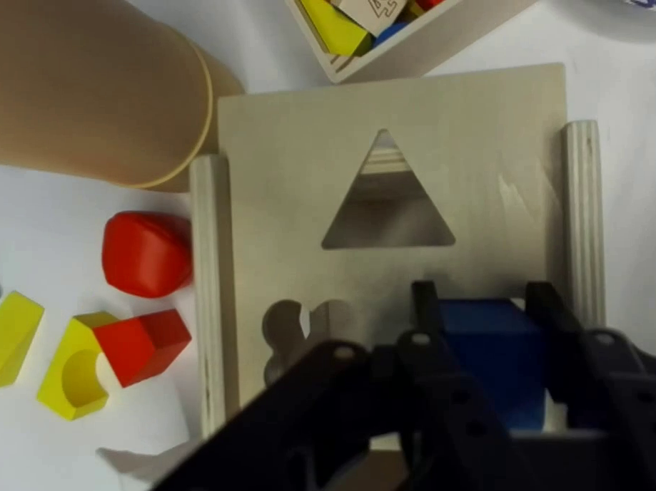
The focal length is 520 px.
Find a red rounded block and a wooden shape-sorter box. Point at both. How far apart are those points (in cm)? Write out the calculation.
Red rounded block: pixel (147, 255), depth ≈ 30.1 cm
Wooden shape-sorter box: pixel (391, 187), depth ≈ 18.4 cm
Gap in the image plane ≈ 14.0 cm
Depth gap = 30.1 − 18.4 = 11.7 cm
Straight-line distance = √(gap in the image plane² + depth gap²) = √(14.0² + 11.7²) = 18.2 cm
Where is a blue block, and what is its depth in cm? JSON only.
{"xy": [496, 340], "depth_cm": 14.6}
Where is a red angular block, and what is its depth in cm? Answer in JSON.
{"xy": [143, 340], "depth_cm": 30.3}
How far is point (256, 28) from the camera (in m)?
0.33
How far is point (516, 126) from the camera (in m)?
0.17
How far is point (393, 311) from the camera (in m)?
0.19
